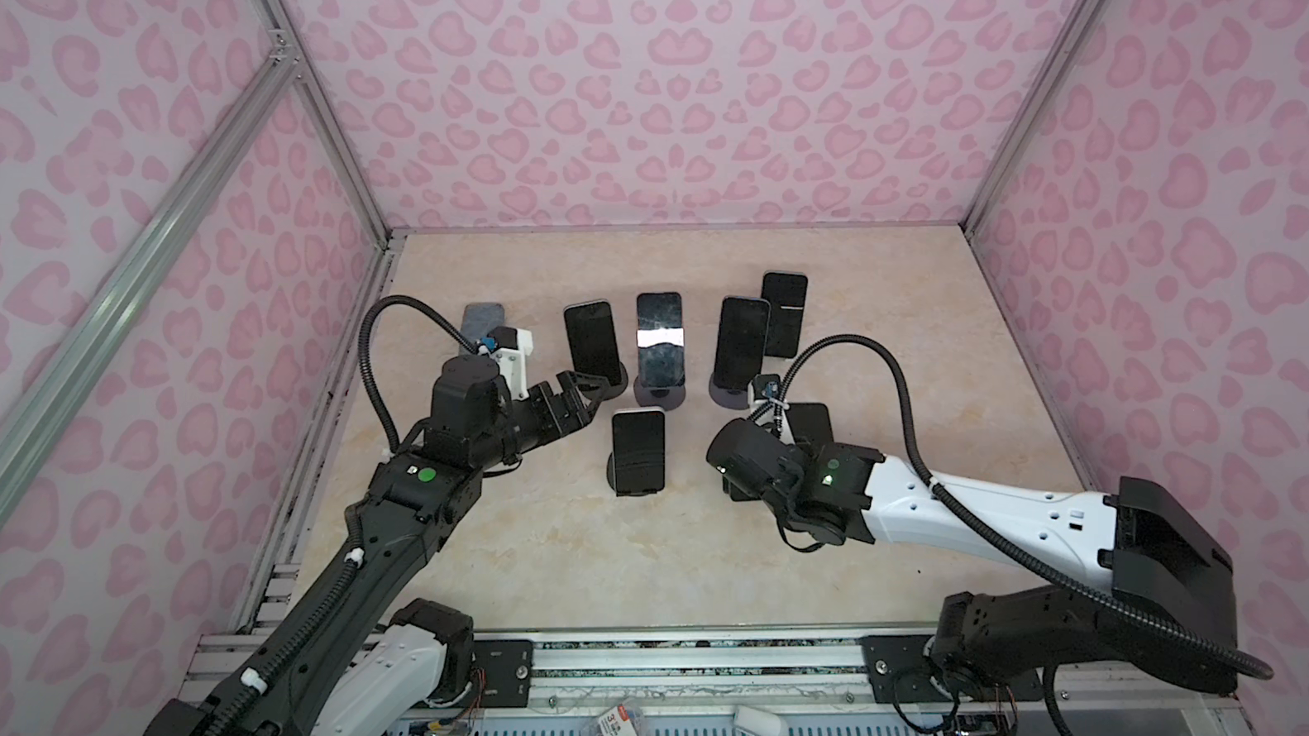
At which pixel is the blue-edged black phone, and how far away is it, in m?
(741, 351), 0.916 m
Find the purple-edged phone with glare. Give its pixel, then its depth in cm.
(661, 334), 94.2 cm
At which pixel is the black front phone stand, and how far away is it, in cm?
(621, 492), 86.0 cm
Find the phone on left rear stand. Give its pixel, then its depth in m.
(592, 330), 0.913 m
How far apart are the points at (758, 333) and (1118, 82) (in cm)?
63.5
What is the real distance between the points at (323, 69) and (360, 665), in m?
0.85
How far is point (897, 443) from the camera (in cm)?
94.1
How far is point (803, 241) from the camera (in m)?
1.22
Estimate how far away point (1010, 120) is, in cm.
108.8
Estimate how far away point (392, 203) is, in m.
1.20
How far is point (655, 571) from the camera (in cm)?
82.8
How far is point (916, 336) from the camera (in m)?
1.09
